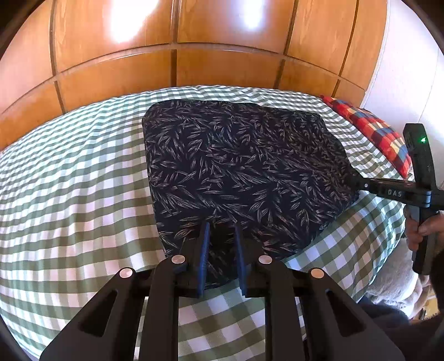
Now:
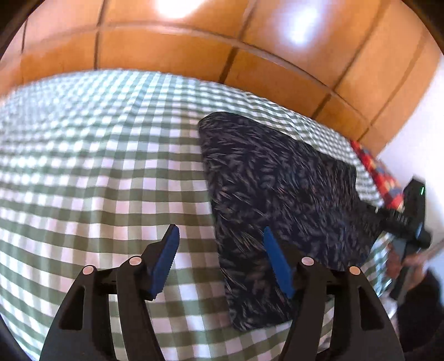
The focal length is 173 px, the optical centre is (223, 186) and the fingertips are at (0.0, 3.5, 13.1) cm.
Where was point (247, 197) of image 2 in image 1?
[173, 163]
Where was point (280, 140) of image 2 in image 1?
[214, 108]
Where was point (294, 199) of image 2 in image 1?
[228, 154]
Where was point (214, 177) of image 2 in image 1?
[148, 156]
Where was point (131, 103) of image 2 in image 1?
[93, 129]
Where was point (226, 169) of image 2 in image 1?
[155, 146]
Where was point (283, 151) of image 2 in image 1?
[215, 116]
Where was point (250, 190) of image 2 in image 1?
[177, 156]
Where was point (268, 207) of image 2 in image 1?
[194, 167]
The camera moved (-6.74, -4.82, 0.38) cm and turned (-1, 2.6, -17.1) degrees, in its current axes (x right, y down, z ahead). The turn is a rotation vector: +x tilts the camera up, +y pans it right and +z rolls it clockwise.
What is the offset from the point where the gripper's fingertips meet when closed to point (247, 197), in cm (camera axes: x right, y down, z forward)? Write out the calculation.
In image 1: (173, 163)
Lens distortion: small
Without the rotation = (173, 163) rotated by (1, -2.6, 17.1) degrees = (174, 145)
Disparity in x = 174 − 247 = -73 px
Pixels from centre = 174 − 223 = -49 px
Depth = (focal length × move right − pixels from centre × move ahead) ÷ disparity = (173 × (-6.74) − (-49) × 0.38) ÷ (-73) = (-1166.02 − (-18.62)) ÷ (-73) = -1147.4 ÷ (-73) = 15.7 cm
Right of the camera = (x − centre x) × depth ÷ focal length = (247 − 223) × 15.7 ÷ 173 = 2.2 cm
Down from the camera = (y − centre y) × depth ÷ focal length = (197 − 186) × 15.7 ÷ 173 = 1.0 cm
Offset = (right, down, depth) − fingertips = (2.2, 1.0, 15.7) − (0.0, 3.5, 13.1) = (2.2, -2.5, 2.6) cm
Between the fingers? no
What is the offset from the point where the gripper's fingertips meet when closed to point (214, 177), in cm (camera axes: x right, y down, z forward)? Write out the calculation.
In image 1: (148, 156)
Lens distortion: too large to triangulate
Estimated depth ≈ 16.2 cm
Right of the camera = (x − centre x) × depth ÷ focal length = (214 − 223) × 16.2 ÷ 173 = -0.8 cm
Down from the camera = (y − centre y) × depth ÷ focal length = (177 − 186) × 16.2 ÷ 173 = -0.8 cm
Offset = (right, down, depth) − fingertips = (-0.8, -0.8, 16.2) − (0.0, 3.5, 13.1) = (-0.8, -4.3, 3.1) cm
Between the fingers? no
